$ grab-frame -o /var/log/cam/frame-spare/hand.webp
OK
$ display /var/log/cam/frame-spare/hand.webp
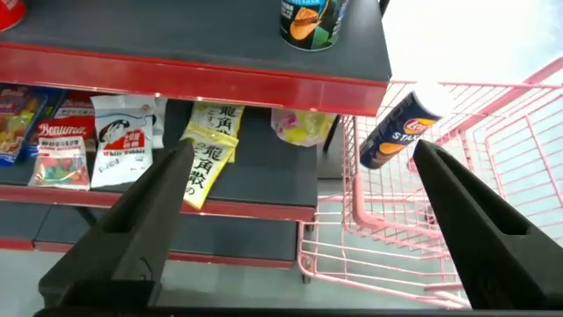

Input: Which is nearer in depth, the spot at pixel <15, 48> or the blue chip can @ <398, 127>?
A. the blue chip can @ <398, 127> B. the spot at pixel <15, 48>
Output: B. the spot at pixel <15, 48>
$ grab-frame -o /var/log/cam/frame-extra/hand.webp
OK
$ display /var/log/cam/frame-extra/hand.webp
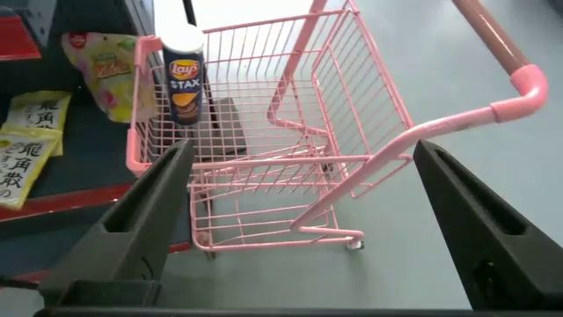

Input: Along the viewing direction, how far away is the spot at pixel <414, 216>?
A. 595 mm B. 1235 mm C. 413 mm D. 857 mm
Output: B. 1235 mm
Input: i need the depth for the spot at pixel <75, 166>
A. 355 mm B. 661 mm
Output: B. 661 mm
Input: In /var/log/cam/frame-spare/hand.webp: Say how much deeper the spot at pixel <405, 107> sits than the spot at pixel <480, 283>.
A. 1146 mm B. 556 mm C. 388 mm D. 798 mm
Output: C. 388 mm
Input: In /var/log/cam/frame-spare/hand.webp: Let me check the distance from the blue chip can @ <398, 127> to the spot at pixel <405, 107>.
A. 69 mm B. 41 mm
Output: B. 41 mm
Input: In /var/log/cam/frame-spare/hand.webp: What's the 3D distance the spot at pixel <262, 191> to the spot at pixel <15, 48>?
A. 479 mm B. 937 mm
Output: A. 479 mm
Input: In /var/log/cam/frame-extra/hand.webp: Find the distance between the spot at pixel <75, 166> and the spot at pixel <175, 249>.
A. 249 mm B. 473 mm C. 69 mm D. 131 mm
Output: B. 473 mm
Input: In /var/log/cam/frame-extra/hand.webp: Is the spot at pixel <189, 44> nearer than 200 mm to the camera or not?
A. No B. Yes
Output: A. No
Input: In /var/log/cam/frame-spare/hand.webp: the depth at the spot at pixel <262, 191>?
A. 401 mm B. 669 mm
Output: B. 669 mm
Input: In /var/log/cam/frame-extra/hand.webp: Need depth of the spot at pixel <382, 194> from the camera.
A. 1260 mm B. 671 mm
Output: A. 1260 mm
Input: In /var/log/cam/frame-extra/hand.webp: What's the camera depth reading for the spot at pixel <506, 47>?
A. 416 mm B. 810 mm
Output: A. 416 mm
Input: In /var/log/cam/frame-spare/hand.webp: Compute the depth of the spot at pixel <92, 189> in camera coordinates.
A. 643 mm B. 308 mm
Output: A. 643 mm
